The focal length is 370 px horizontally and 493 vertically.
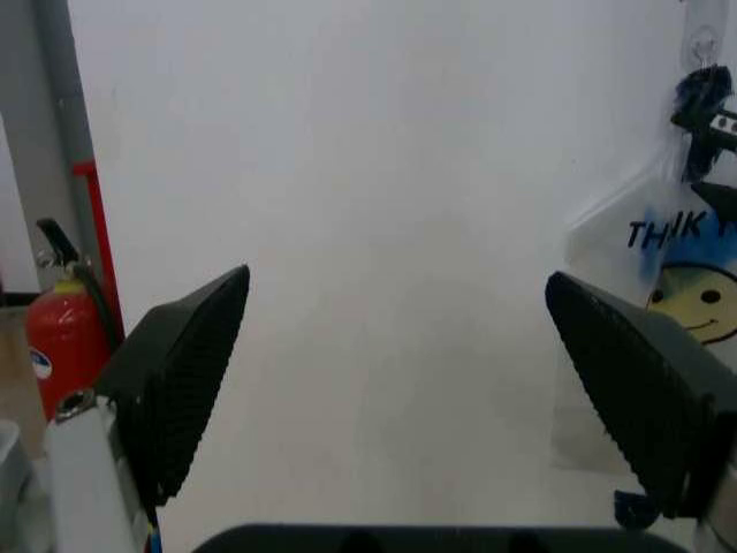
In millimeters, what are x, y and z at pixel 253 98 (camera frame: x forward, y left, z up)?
(503, 151, 180)

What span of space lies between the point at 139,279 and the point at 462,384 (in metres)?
0.50

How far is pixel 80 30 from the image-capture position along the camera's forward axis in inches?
20.44

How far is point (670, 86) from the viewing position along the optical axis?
0.43m

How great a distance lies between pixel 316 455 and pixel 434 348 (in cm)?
23.0

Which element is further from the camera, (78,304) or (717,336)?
(78,304)

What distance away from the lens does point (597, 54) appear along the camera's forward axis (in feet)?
1.43

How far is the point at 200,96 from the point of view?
1.682ft

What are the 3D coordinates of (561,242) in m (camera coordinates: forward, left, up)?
(0.481, -0.251, 0.033)

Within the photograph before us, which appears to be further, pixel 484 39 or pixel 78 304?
pixel 78 304

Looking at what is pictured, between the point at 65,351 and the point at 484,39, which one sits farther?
the point at 65,351

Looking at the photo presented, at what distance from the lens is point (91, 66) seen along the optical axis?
0.53 metres

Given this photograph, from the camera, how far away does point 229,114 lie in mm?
511

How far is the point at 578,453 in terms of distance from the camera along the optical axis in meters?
0.53

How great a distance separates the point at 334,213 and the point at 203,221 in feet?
0.65

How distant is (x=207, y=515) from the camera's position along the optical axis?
2.111ft

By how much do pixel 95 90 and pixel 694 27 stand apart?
30.15 inches

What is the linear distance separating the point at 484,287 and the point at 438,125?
172 mm

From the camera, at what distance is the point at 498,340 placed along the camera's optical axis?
1.692ft

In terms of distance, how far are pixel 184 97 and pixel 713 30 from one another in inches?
25.44

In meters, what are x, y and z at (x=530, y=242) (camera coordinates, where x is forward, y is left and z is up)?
(0.487, -0.213, 0.034)
